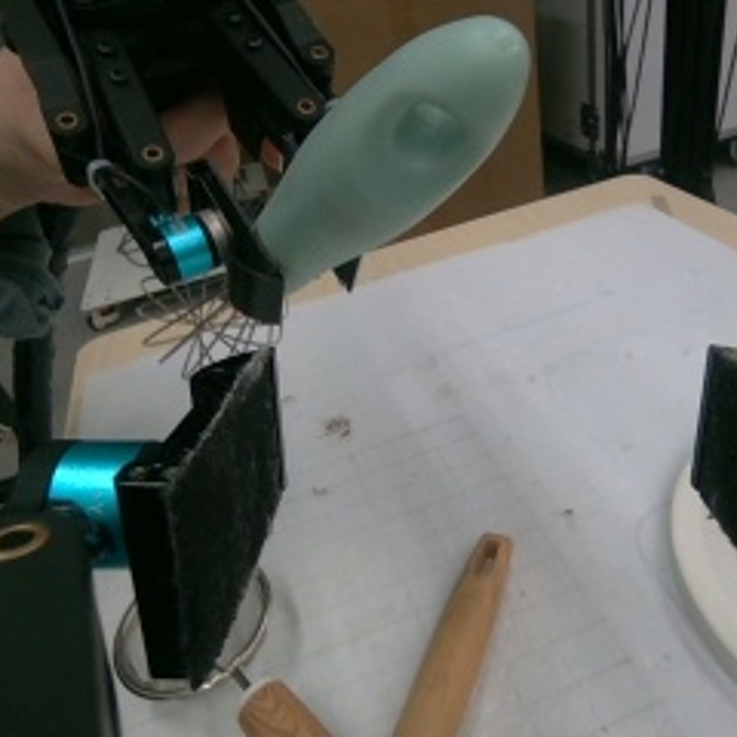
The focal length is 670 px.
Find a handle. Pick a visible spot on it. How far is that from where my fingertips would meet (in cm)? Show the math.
Where the fingertips would meet: pixel (474, 406), depth ≈ 11.2 cm
Handle: pixel (459, 643), depth ≈ 26.6 cm
Forward = object depth - fingertip depth = 26.6 - 11.2 = 15.4 cm
Right of the fingertips ≈ 0.6 cm
Down from the fingertips ≈ 10.4 cm
Straight-line distance = √(forward² + right² + down²) = √(15.4² + 0.6² + 10.4²) = 18.6 cm
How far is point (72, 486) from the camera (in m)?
0.072
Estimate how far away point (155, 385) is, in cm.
50.0
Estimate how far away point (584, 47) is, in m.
2.002
